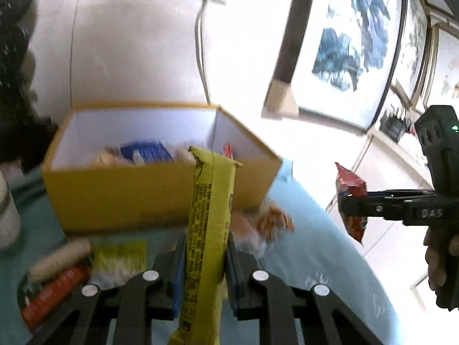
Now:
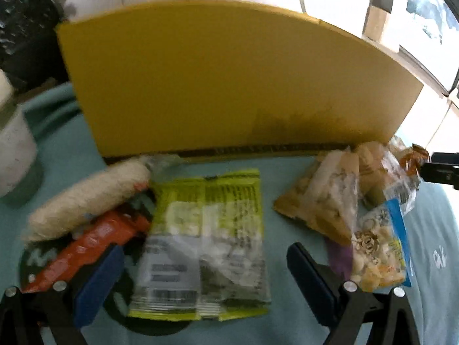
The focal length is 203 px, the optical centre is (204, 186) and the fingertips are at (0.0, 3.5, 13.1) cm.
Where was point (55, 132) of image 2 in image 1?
[28, 207]
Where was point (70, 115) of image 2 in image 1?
[37, 195]
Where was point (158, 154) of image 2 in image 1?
[96, 233]
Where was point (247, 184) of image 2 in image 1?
[138, 249]
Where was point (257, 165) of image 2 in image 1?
[148, 237]
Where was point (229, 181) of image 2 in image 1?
[130, 247]
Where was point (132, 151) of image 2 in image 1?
[81, 228]
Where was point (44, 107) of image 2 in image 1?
[20, 188]
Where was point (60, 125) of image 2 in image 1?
[31, 202]
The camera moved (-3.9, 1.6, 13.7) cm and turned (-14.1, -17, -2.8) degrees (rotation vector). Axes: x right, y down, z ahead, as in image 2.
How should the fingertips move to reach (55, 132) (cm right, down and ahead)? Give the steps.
Same point in image 1: (28, 207)
Lens distortion: too large to triangulate
Depth ~ 18.2 cm
Right of the camera ~ -17.3 cm
Down from the camera ~ -6.3 cm
From the fingertips = (right, down, depth) - fingertips = (-17.3, -6.3, 18.2) - (0.0, 3.5, 13.1) = (-17.3, -9.8, 5.1) cm
If I closed now, would that point be between the fingertips? no
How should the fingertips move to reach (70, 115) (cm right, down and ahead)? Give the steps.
Same point in image 1: (37, 195)
Lens distortion: too large to triangulate
Depth ~ 19.4 cm
Right of the camera ~ -16.0 cm
Down from the camera ~ -8.5 cm
From the fingertips = (right, down, depth) - fingertips = (-16.0, -8.5, 19.4) - (0.0, 3.5, 13.1) = (-16.0, -12.0, 6.3) cm
If I closed now, would that point be between the fingertips? no
